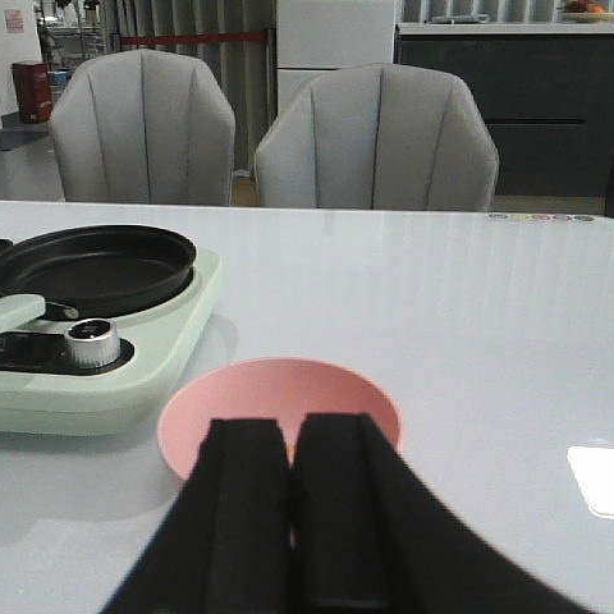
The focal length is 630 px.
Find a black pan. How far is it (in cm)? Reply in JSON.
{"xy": [94, 271], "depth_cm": 54.6}
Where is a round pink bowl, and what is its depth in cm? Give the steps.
Pixel: (282, 389)
Edges: (157, 428), (385, 393)
Span in pixels = sqrt((385 - 157)^2 + (428 - 393)^2) = 231 px
True span ≈ 13.0 cm
Depth = focal length * true span / span in pixels = 630 * 13.0 / 231 = 35.5 cm
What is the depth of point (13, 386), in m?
0.38
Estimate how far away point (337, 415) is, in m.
0.11
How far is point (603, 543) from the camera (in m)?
0.33
